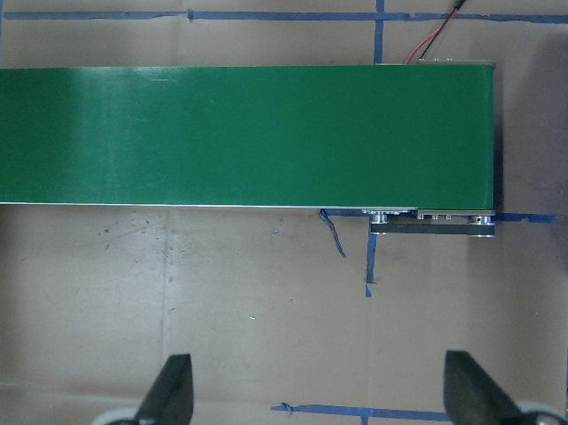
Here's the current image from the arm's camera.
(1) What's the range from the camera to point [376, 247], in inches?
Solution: 20 in.
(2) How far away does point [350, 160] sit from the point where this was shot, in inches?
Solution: 17 in.
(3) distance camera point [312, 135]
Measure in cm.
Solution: 43 cm.
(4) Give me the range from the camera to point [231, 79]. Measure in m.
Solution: 0.44 m.
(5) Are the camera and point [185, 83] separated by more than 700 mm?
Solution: No.
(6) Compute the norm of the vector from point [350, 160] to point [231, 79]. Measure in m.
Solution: 0.15 m.
